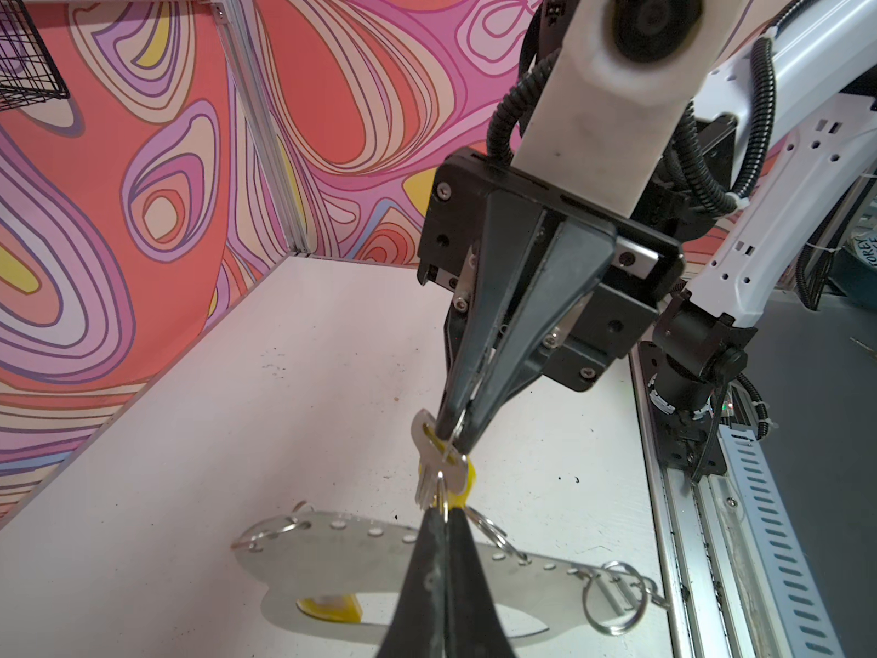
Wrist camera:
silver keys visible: Yes
